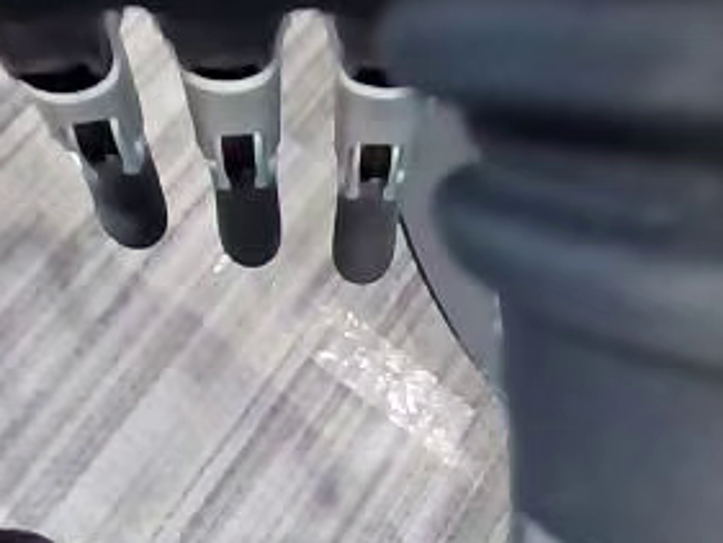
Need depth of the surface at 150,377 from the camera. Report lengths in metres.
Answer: 0.605 metres
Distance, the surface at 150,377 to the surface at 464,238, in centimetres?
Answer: 57.5 centimetres
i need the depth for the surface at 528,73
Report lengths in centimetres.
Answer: 5.7 centimetres
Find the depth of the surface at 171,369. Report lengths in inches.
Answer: 24.1 inches
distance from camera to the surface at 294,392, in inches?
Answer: 25.6 inches
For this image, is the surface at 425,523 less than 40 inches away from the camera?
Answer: yes
